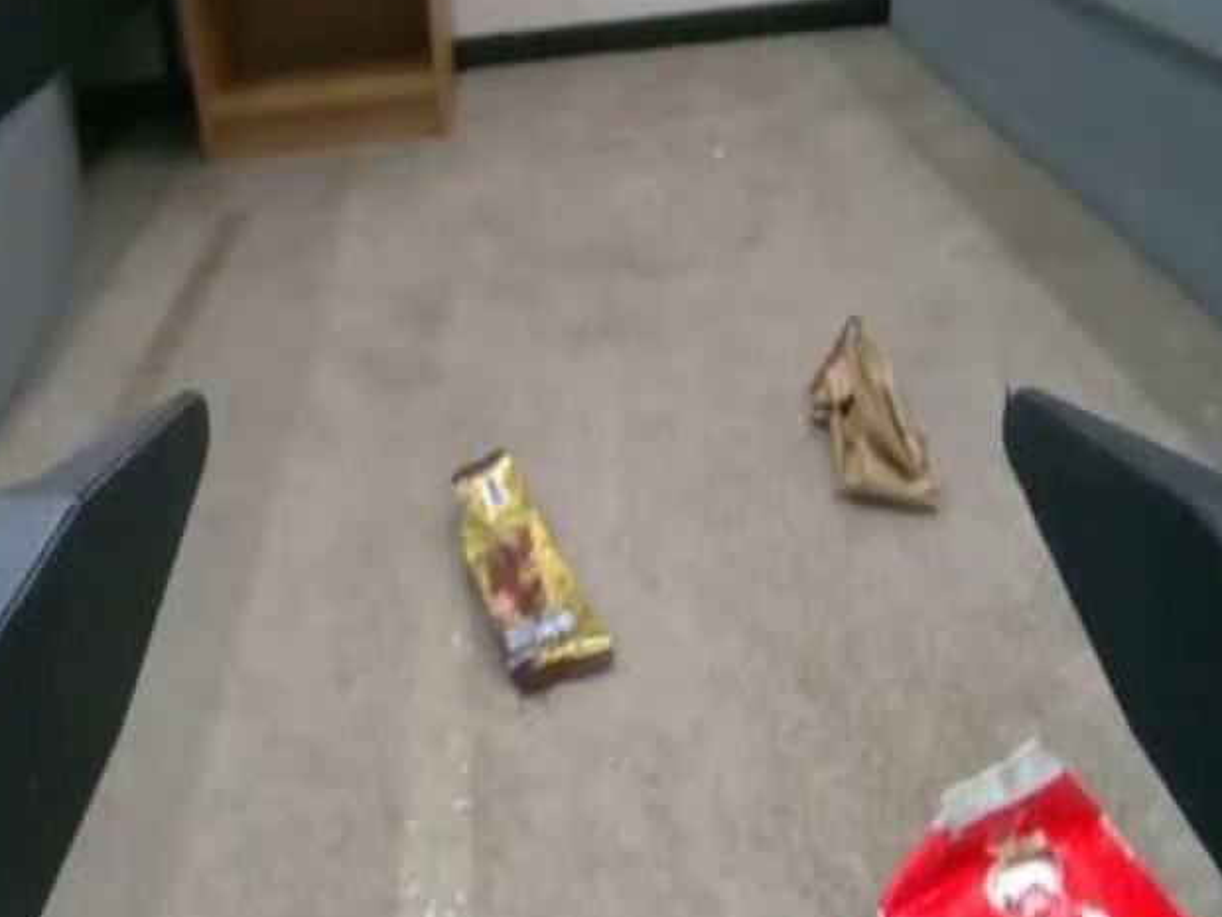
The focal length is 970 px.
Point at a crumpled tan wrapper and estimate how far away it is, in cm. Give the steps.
Pixel: (872, 419)
Endpoints: (832, 345), (899, 507)
Apparent size = sqrt((899 - 832)^2 + (507 - 345)^2) = 175 px
Real size ≈ 14.3 cm
Distance = focal length * real size / apparent size = 970 * 14.3 / 175 = 79.3 cm
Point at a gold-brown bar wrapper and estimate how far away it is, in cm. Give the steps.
Pixel: (531, 596)
Endpoints: (477, 594), (562, 552)
Apparent size = sqrt((562 - 477)^2 + (594 - 552)^2) = 95 px
Real size ≈ 7.2 cm
Distance = focal length * real size / apparent size = 970 * 7.2 / 95 = 73.5 cm
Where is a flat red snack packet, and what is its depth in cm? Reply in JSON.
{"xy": [1031, 912], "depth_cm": 45.4}
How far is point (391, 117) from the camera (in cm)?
155.3
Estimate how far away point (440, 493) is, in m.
0.83
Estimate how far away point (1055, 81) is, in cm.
116.0
